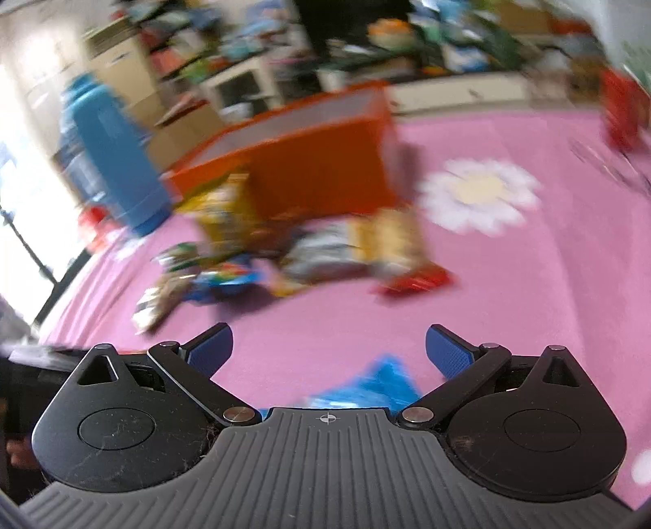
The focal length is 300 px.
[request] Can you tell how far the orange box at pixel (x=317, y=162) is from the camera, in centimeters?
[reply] 28.8 centimeters
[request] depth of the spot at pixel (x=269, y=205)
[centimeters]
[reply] 33.9 centimeters
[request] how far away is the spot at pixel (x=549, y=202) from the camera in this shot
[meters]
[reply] 0.235 meters
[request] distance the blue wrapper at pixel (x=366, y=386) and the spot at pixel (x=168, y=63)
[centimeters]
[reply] 263.0 centimeters
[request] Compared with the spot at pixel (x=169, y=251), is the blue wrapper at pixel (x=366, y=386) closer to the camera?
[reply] Yes
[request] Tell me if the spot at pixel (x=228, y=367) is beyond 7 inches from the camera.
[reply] Yes
